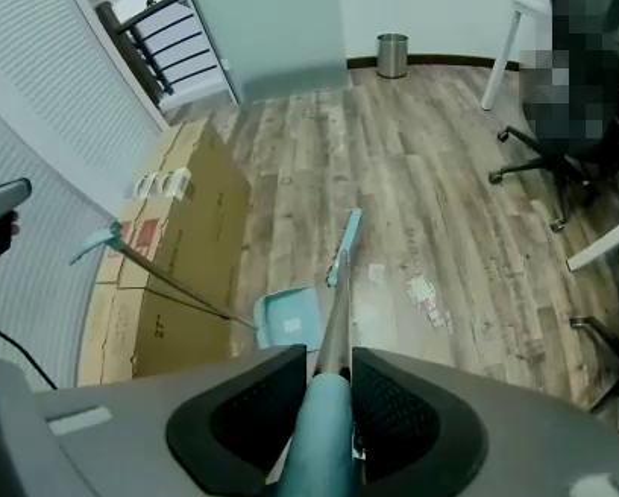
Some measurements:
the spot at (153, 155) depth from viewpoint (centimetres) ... 77.4
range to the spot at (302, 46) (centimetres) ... 124.6
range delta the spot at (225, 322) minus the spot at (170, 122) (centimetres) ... -96.6
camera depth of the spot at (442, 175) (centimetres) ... 98.7
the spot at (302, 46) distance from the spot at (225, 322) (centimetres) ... 173.6
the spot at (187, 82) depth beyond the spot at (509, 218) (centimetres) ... 99.9
